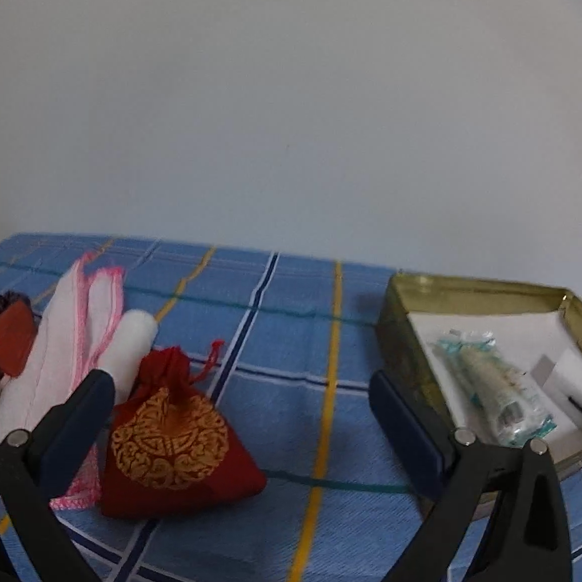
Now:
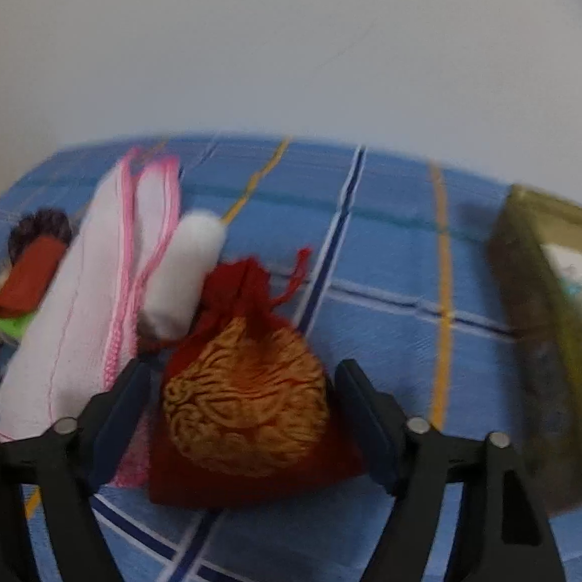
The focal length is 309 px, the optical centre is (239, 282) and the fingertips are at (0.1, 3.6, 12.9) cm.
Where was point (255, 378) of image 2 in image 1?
[175, 426]
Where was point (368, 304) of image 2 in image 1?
[266, 379]
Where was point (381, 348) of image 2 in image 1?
[275, 411]
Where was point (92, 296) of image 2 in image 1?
[55, 369]
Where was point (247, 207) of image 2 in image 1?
[176, 307]
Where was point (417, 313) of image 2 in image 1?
[307, 384]
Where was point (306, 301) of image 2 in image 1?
[217, 379]
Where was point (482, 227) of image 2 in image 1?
[374, 312]
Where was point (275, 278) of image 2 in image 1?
[194, 363]
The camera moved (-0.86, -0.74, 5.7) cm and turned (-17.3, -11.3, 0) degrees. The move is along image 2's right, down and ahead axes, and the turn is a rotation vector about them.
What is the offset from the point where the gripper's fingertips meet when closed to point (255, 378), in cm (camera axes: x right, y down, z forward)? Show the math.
Match in image 1: (175, 426)
Lens distortion: too large to triangulate
Estimated depth ≈ 10.6 cm
Right of the camera = (x - centre x) * depth / focal length = (255 - 239) * 10.6 / 309 = 0.5 cm
Down from the camera = (y - centre y) * depth / focal length = (378 - 282) * 10.6 / 309 = 3.3 cm
Offset = (right, down, depth) - fingertips = (0.5, 3.3, 10.6) - (0.1, 3.6, 12.9) = (0.4, -0.3, -2.3) cm
Would closing now pinch that exact spot? yes
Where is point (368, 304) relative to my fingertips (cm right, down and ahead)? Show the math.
Match in image 1: (266, 379)
Lens distortion: too large to triangulate
Estimated depth ≈ 15.4 cm
Right of the camera ≈ 6.9 cm
Down from the camera ≈ 1.1 cm
Offset = (right, down, depth) - fingertips = (6.9, 1.1, 15.4) - (0.1, 3.6, 12.9) = (6.8, -2.5, 2.5) cm
Would closing now pinch that exact spot? no
